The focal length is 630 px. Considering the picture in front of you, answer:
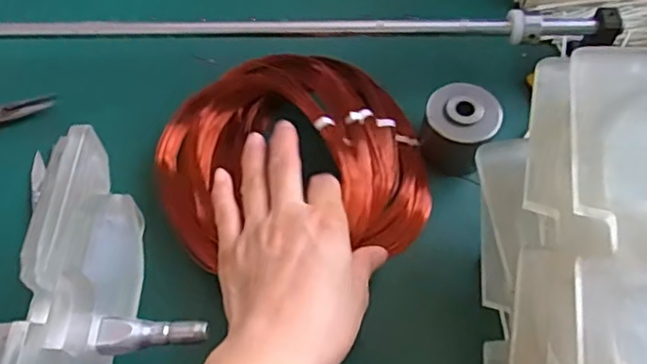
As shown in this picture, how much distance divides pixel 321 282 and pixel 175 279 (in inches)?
4.62

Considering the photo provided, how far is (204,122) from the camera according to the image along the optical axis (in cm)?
44.5

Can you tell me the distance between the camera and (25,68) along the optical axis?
494 millimetres

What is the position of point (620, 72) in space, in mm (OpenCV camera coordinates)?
(134, -50, 293)

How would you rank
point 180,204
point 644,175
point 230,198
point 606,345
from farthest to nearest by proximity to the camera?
1. point 180,204
2. point 230,198
3. point 644,175
4. point 606,345

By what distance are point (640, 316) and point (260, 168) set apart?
8.24 inches

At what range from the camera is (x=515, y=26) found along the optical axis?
440 millimetres

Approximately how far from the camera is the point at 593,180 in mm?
270

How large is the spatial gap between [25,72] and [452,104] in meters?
0.338

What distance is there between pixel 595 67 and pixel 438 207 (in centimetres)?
15.0

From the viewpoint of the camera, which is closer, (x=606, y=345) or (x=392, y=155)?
(x=606, y=345)

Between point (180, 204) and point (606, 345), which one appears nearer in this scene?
point (606, 345)

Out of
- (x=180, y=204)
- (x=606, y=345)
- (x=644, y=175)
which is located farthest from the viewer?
(x=180, y=204)

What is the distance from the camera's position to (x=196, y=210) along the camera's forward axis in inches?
16.12

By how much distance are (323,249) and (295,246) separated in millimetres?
15

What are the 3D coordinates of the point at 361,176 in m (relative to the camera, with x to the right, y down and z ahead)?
(0.023, -0.003, 0.390)

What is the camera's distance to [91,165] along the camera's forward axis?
1.072 feet

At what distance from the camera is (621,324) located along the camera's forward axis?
0.237 meters

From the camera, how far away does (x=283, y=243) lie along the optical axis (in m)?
0.327

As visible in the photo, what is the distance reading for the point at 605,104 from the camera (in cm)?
28.8

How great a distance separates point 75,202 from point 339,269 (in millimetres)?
136

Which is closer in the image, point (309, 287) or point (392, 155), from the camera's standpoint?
point (309, 287)

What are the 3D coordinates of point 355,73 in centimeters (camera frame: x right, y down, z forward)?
(2.2, -7.9, 45.4)
